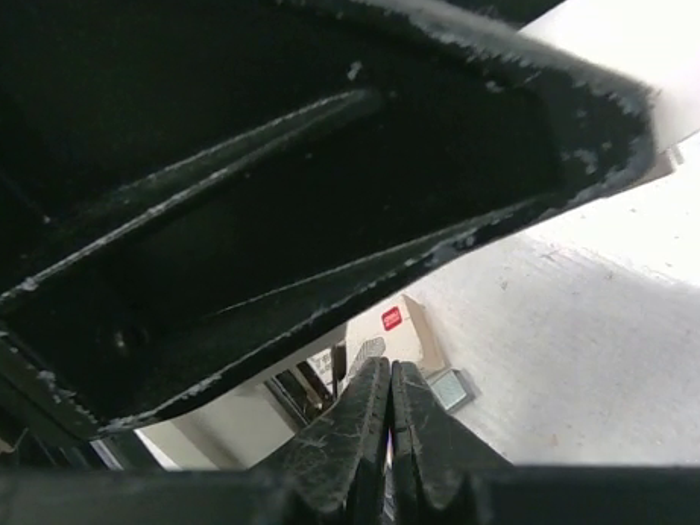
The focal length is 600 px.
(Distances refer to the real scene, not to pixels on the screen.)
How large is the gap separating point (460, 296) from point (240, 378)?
17.1 cm

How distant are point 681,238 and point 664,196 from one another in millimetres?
17

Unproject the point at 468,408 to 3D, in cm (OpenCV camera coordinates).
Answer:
(4.6, 5.7, 22.6)

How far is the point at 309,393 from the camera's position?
24.3cm

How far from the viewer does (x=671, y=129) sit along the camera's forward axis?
0.073 metres

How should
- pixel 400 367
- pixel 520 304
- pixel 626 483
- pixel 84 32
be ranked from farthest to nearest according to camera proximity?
pixel 520 304 → pixel 400 367 → pixel 84 32 → pixel 626 483

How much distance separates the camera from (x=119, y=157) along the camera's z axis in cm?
7.3

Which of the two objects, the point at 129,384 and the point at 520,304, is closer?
the point at 129,384

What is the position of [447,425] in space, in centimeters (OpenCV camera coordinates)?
(1.6, 2.7, 9.6)

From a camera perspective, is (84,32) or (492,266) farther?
(492,266)

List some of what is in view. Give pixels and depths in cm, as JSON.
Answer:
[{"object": "red label", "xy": [392, 317], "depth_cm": 23.6}]

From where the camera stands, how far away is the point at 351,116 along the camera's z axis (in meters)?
0.068

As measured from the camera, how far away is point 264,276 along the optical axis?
82mm

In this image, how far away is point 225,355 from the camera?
0.079 metres

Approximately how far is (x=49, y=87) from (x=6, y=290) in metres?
0.023

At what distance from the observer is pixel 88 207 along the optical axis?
7.7 centimetres

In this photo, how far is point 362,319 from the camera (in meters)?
0.246

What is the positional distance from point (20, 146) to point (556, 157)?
2.48 inches
